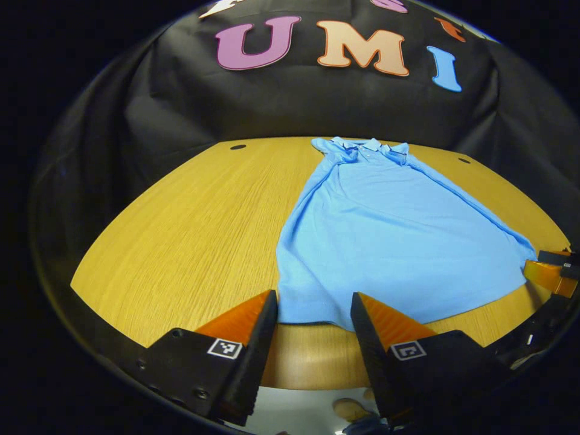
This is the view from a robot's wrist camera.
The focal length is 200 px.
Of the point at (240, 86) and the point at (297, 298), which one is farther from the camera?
The point at (240, 86).
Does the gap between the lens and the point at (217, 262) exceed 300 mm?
No.
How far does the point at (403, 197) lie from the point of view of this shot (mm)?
264 mm.
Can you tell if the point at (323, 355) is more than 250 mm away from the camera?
No.
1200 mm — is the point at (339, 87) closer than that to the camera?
Yes.
